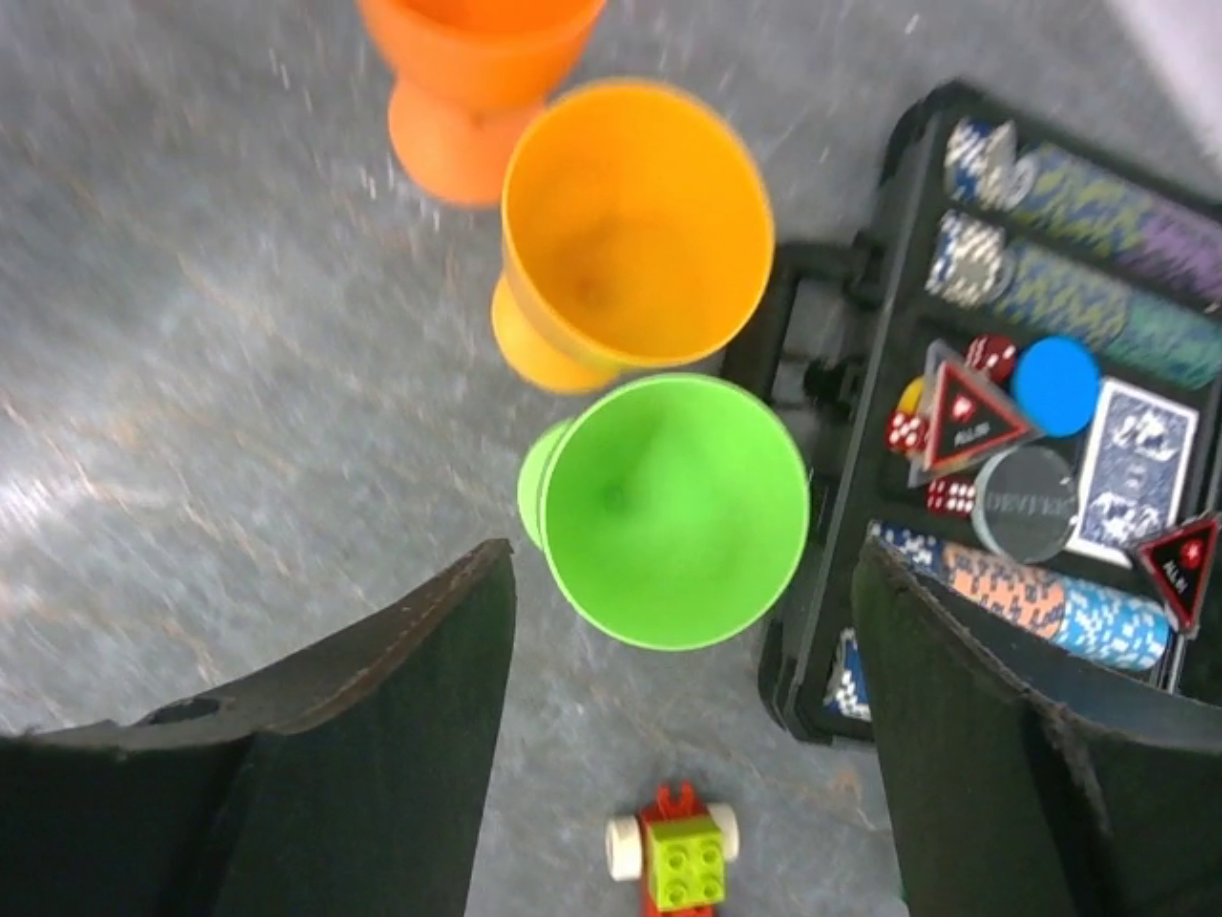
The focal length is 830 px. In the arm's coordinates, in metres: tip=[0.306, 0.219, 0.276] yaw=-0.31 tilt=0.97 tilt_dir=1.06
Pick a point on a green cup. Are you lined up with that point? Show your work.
Green cup: pixel (659, 482)
Spot straight below the gripper: (575, 531)
Offset right in the picture ≈ 0.044 m
Offset up in the picture ≈ 0.018 m
Picture right, in the arm's axes = (cos(yaw), sin(yaw)) = (cos(-0.31), sin(-0.31)) = (0.952, -0.305)
Picture up, in the arm's axes = (-sin(yaw), cos(yaw)) = (0.305, 0.952)
Move = offset right × picture right + offset up × picture up = 0.044 × (0.952, -0.305) + 0.018 × (0.305, 0.952) = (0.047, 0.004) m
Goal = tip + move = (0.306, 0.219) + (0.047, 0.004) = (0.353, 0.223) m
Length of the move = √(0.047² + 0.004²) = 0.047 m
Lined up (within 0.02 m)? 0.047 ≥ 0.02, so no
